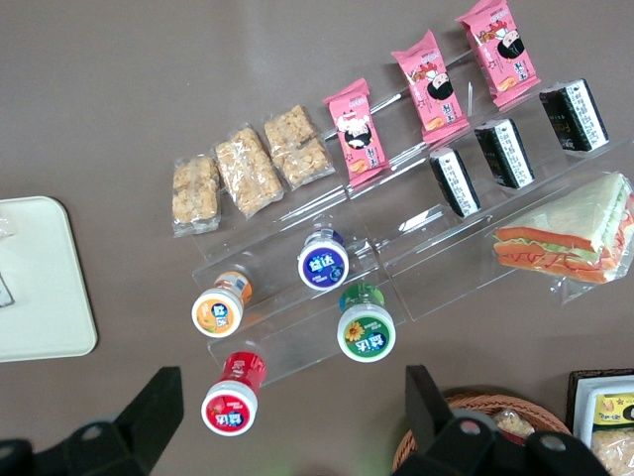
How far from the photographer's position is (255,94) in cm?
53.6

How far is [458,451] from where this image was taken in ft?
0.284

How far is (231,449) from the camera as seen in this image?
0.668 meters

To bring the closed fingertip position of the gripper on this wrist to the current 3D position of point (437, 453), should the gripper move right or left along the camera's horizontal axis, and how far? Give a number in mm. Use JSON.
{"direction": "right", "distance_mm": 36}

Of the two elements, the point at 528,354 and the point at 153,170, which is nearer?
the point at 153,170

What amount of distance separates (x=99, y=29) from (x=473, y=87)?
0.523 meters

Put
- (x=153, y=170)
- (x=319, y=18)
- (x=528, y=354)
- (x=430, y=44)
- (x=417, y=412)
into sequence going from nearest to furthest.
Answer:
(x=417, y=412)
(x=430, y=44)
(x=319, y=18)
(x=153, y=170)
(x=528, y=354)

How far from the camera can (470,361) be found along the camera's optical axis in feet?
2.014

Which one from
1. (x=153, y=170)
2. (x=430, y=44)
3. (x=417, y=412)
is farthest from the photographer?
(x=153, y=170)

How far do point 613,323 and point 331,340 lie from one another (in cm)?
44.2

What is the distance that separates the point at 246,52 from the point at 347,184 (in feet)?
0.757

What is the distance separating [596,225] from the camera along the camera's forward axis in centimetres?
31.7

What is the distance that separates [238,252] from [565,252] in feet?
1.392

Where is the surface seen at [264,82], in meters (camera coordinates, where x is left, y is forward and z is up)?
(0.079, 0.532, 0.218)

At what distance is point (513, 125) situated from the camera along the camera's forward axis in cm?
39.5

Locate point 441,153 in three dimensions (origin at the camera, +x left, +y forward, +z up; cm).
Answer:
(-13.1, 41.5, 9.3)

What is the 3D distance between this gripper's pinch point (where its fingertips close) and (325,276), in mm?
258

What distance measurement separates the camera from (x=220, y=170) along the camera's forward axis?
535mm

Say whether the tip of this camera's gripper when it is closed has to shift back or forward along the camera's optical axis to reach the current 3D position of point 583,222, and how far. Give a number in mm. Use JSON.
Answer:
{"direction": "forward", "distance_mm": 173}

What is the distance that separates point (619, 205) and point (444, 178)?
16.1cm

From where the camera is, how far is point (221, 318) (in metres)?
0.427

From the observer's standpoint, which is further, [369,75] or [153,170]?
[153,170]

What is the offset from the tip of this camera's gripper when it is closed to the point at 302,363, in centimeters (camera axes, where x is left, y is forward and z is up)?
(2.1, 47.1, -15.1)

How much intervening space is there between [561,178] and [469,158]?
135mm

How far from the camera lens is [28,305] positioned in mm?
618

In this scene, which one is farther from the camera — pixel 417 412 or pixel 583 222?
pixel 583 222

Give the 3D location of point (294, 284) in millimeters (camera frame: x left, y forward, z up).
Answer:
(41, 595, -71)
